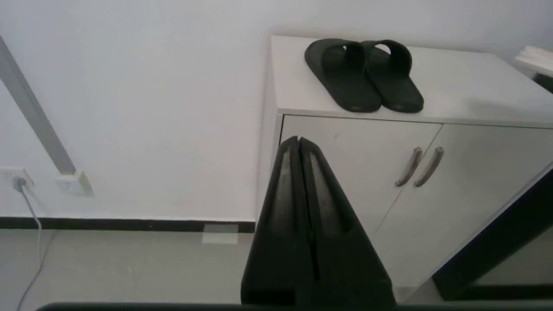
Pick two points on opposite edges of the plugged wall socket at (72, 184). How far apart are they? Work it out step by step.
Real size: about 8.7 cm
Endpoints: (60, 189), (87, 180)
Size in pixels = sqrt((87 - 60)^2 + (189 - 180)^2) = 28 px
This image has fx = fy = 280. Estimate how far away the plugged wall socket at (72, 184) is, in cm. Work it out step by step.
Depth = focal length * real size / size in pixels = 280 * 8.7 / 28 = 87.0 cm
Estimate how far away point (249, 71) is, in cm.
70.8
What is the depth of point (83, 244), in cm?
104.6
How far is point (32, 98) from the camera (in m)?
0.714
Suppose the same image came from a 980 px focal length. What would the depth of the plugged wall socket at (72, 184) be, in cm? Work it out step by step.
Depth = focal length * real size / size in pixels = 980 * 8.7 / 28 = 304.5 cm
